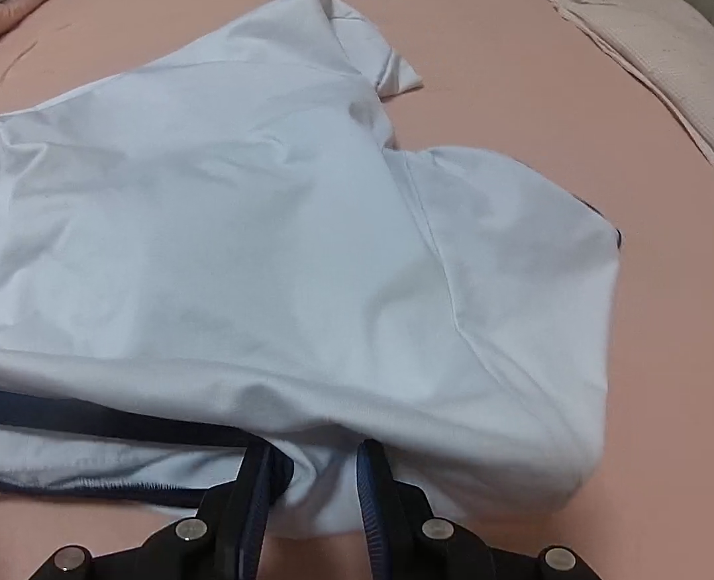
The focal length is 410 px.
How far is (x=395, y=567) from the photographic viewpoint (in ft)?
0.208

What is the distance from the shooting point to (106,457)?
0.111m

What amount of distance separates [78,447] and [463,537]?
0.127m

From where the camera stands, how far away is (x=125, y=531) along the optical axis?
0.359ft

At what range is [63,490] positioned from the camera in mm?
105

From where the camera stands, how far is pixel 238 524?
0.231ft

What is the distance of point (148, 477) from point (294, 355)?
6.6 centimetres

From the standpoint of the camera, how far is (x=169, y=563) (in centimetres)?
5.5

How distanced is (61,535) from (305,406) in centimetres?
11.7

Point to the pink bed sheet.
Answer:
(682, 296)

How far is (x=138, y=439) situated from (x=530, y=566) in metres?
0.121

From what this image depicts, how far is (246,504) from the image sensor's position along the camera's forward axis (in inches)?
3.04

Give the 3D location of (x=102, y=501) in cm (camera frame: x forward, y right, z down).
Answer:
(11.1, -9.2, 7.5)

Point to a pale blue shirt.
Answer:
(220, 255)

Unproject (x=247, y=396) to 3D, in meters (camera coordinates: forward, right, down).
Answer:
(0.099, -0.028, 0.027)

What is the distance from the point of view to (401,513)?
3.08 inches
